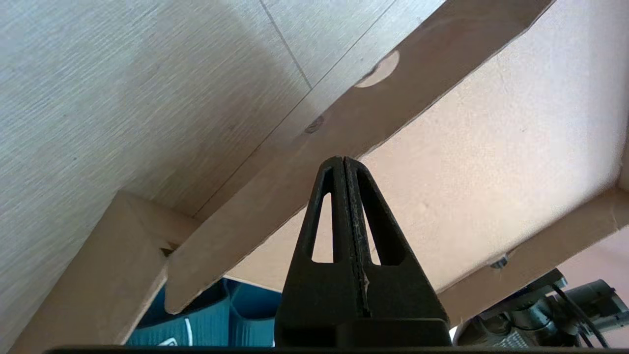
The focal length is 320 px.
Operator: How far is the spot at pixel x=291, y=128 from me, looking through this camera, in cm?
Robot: Roughly 33.9 cm.
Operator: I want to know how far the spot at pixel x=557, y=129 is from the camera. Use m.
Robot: Close to 0.249 m.
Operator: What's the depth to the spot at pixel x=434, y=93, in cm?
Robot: Somewhere near 15.0 cm.
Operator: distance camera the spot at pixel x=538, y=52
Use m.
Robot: About 0.186 m.
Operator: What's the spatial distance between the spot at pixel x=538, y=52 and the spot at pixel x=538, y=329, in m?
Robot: Estimated: 0.375 m.
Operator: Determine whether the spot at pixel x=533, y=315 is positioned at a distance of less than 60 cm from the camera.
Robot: Yep.
